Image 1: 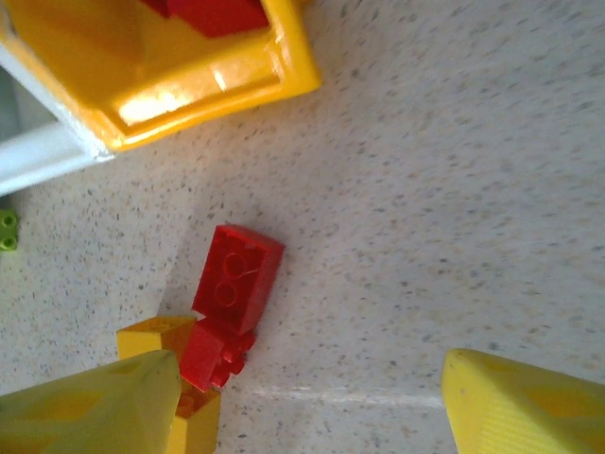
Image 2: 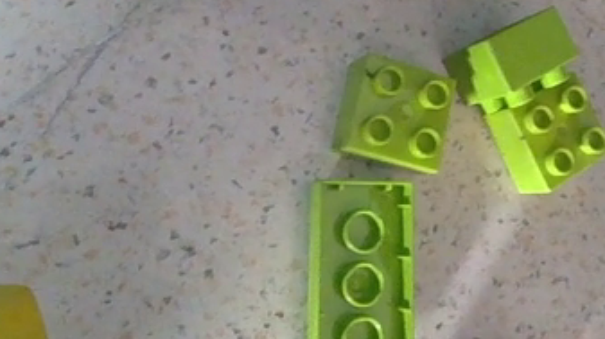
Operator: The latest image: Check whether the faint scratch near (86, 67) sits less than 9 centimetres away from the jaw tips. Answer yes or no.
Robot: no
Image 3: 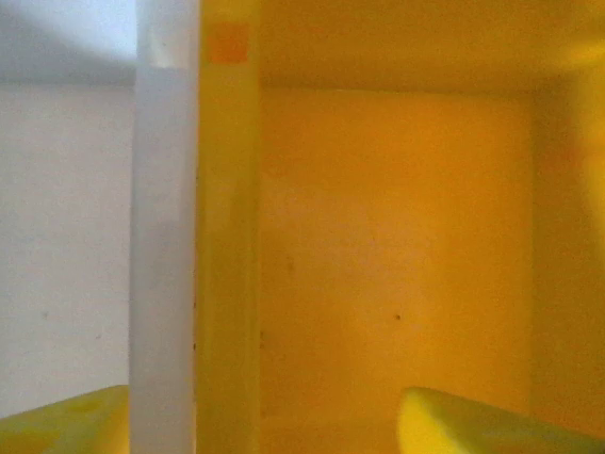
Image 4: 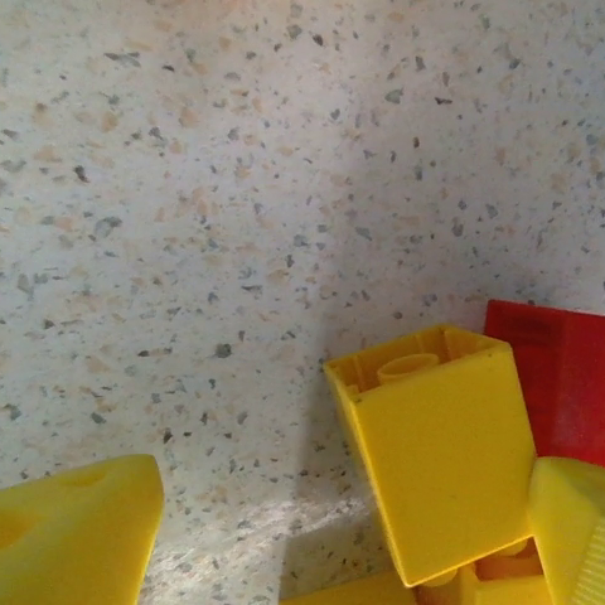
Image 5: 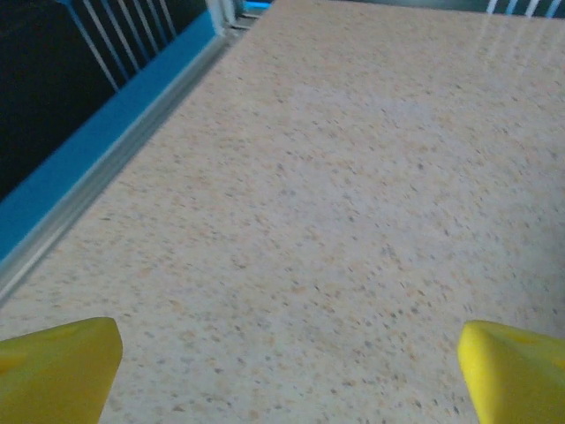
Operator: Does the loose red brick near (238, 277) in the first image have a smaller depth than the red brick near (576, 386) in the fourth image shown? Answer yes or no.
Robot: no
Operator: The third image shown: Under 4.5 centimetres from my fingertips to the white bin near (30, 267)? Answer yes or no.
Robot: no
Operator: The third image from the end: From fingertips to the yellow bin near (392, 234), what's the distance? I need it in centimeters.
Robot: 7.7 centimetres
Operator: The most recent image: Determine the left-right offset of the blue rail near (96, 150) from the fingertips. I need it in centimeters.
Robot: left: 20.0 centimetres
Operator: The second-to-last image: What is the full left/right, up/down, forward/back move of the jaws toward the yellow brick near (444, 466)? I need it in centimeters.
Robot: right: 1.8 centimetres, up: 0.6 centimetres, back: 0.2 centimetres
